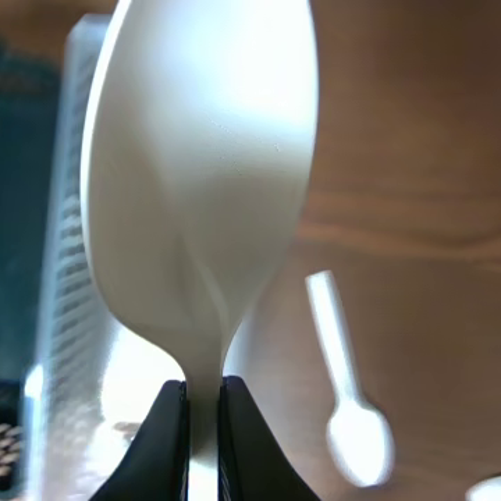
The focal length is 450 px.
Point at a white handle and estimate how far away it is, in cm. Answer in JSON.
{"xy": [331, 329], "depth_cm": 35.5}
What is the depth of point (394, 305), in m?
0.347
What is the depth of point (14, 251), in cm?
37.4
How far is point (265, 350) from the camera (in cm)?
36.2
